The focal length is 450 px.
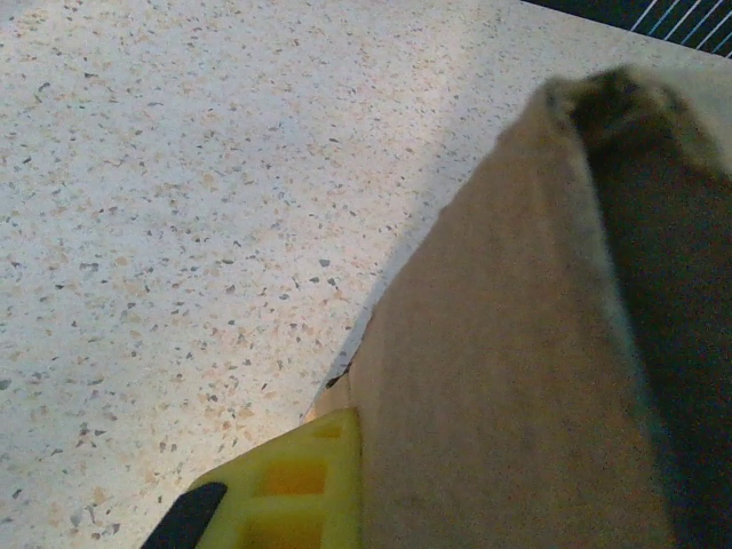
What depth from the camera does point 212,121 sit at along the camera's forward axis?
200 mm

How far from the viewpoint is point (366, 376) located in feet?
0.303

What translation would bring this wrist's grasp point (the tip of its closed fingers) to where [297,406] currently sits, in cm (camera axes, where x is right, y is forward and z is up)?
(-2.4, 5.8, -1.1)

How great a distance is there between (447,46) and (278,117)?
13.9 cm

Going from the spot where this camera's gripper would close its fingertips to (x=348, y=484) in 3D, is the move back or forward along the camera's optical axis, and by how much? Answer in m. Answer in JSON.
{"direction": "back", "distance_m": 0.030}

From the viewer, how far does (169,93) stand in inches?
7.94

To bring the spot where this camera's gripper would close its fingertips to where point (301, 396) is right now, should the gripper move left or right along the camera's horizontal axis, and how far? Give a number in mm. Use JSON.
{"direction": "left", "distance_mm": 23}

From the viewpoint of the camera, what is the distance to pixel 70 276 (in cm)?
15.0

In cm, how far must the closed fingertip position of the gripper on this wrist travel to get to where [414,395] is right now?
2.8

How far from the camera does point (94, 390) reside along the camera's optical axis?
0.446ft

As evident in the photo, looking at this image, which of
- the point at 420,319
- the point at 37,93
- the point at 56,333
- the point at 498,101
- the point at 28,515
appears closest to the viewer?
the point at 420,319

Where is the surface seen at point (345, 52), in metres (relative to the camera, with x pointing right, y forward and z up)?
(-0.011, 0.252, 0.126)

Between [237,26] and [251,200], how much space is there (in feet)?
0.382

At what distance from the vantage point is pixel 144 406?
0.451 feet

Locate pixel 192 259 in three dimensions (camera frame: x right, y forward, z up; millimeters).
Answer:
(-65, 166, 6)

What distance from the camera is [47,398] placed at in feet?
0.431

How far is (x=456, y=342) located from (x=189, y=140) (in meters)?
0.170

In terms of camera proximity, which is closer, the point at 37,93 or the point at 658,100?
the point at 658,100

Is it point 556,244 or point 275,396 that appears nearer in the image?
point 556,244

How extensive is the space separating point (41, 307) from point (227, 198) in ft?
0.247

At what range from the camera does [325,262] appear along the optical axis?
0.594 feet

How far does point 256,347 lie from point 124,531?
6.4 cm

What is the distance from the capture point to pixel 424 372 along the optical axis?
70mm

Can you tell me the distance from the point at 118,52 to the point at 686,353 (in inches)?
9.66

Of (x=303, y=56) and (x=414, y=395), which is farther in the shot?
(x=303, y=56)

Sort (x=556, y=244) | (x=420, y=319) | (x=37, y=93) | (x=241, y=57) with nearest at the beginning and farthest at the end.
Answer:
(x=556, y=244), (x=420, y=319), (x=37, y=93), (x=241, y=57)

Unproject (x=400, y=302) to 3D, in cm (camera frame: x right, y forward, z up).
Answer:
(0.7, 8.7, -0.6)
